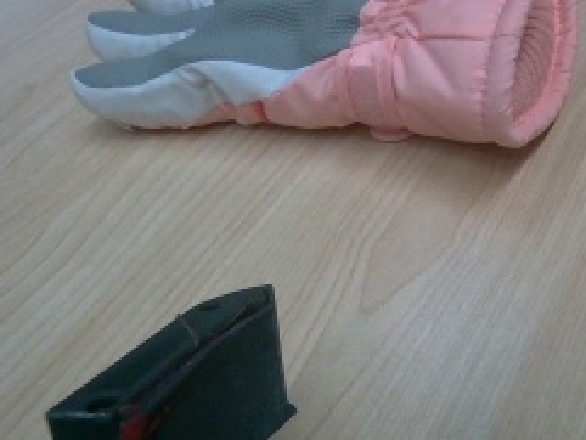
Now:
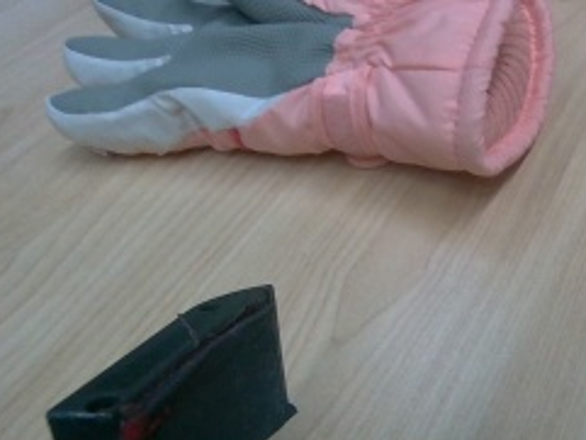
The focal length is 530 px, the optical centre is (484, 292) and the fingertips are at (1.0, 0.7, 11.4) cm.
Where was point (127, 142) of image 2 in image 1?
[151, 116]
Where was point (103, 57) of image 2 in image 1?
[125, 31]
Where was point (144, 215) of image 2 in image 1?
[170, 188]
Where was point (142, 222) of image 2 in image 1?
[168, 194]
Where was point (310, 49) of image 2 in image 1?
[334, 21]
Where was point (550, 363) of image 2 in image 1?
[578, 331]
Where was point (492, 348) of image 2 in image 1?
[520, 316]
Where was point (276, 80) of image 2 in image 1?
[301, 52]
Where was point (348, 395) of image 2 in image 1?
[378, 361]
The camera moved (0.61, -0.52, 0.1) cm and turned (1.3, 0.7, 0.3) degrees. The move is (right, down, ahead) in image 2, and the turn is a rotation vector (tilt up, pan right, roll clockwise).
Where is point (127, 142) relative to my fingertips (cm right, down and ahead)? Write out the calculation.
Same point in image 1: (151, 116)
Lens distortion: small, but the shift is too small to rely on once the turn is undone
Estimated depth ≈ 20.3 cm
Right of the camera = (x - centre x) * depth / focal length = (127 - 484) * 20.3 / 530 = -13.7 cm
Down from the camera = (y - centre y) * depth / focal length = (142 - 292) * 20.3 / 530 = -5.7 cm
From the fingertips = (right, down, depth) - fingertips = (-13.7, -5.7, 20.3) - (1.0, 0.7, 11.4) = (-14.7, -6.4, 8.9) cm
Between the fingers? no
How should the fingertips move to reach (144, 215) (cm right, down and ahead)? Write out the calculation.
Same point in image 1: (170, 188)
Lens distortion: small
With the camera's turn undone = (170, 188) rotated by (-1.3, -0.7, -0.3) degrees = (162, 201)
Shift in x = 162 - 144 = 18 px
Pixels from centre = 162 - 484 = -322 px
Depth = (focal length * move right - pixels from centre * move ahead) / shift = (530 * 0.61 - (-322) * 0.1) / 18 = (323.3 - (-32.2)) / 18 = 355.5 / 18 = 19.8 cm
Right of the camera ≈ -12.9 cm
Down from the camera ≈ -2.9 cm
From the fingertips = (right, down, depth) - fingertips = (-12.9, -2.9, 19.8) - (1.0, 0.7, 11.4) = (-13.9, -3.6, 8.4) cm
Between the fingers? no
